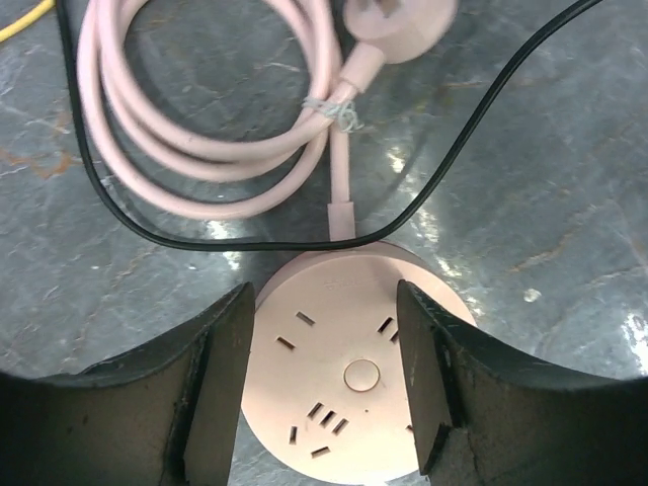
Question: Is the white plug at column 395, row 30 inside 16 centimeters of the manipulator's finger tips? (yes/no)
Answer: Yes.

